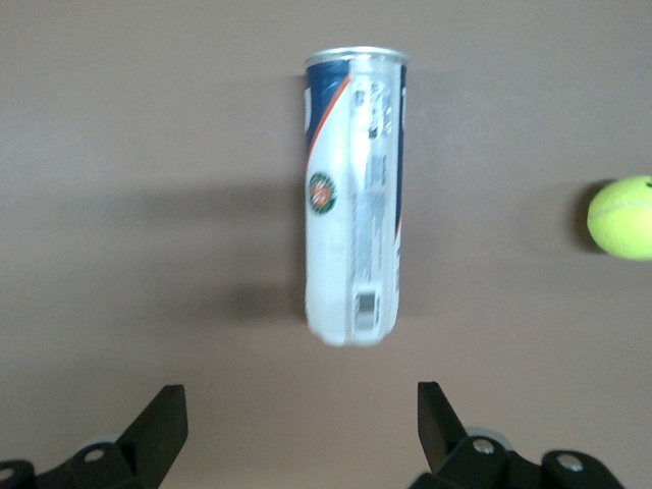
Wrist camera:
<question>For someone behind the camera facing the same way, is the ball on their left-hand side?
A) yes
B) no</question>
<answer>B)</answer>
<question>To move the ball farther from the middle of the picture, which way would it have to go, right or left?
A) right
B) left</question>
<answer>A)</answer>
